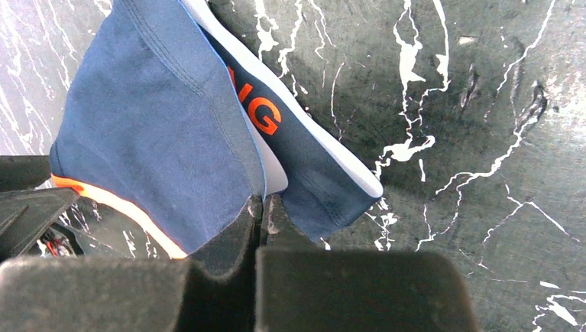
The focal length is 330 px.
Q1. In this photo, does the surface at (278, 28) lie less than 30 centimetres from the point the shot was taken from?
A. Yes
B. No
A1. A. Yes

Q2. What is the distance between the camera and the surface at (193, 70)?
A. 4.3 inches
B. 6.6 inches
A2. B. 6.6 inches

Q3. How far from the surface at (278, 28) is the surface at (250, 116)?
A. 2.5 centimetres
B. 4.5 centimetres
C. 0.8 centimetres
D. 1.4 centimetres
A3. B. 4.5 centimetres

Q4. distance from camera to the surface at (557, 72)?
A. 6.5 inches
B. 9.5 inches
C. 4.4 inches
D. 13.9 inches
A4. C. 4.4 inches

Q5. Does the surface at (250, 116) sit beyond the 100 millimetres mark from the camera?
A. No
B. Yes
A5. B. Yes

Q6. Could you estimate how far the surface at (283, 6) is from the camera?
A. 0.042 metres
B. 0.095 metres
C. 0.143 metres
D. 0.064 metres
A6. C. 0.143 metres

